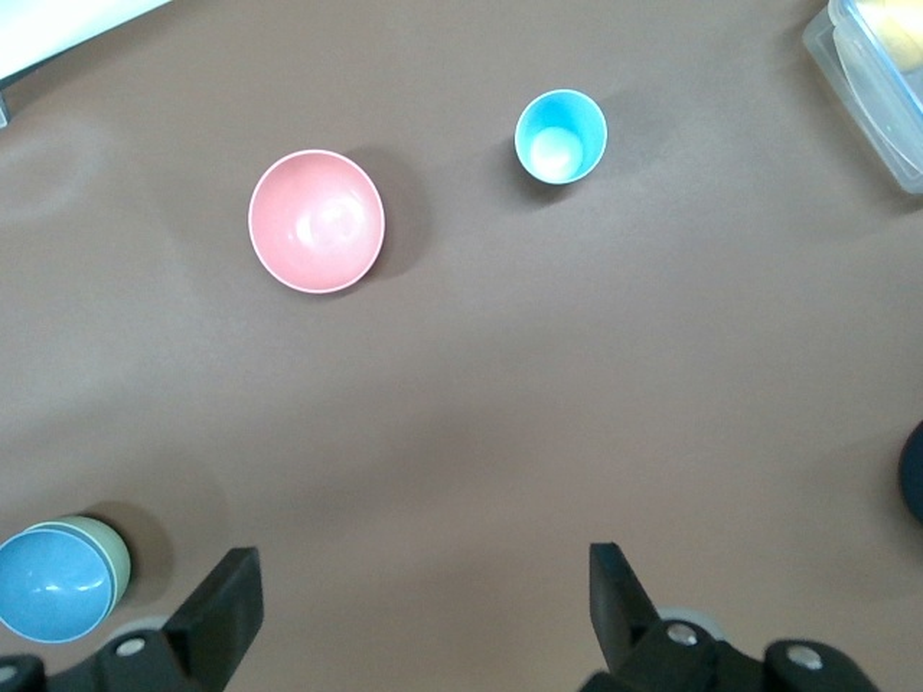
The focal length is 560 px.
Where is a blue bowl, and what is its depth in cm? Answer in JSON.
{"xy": [55, 580], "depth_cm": 61.2}
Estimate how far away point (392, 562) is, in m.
0.633
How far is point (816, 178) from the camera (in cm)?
52.1
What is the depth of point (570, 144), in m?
0.535
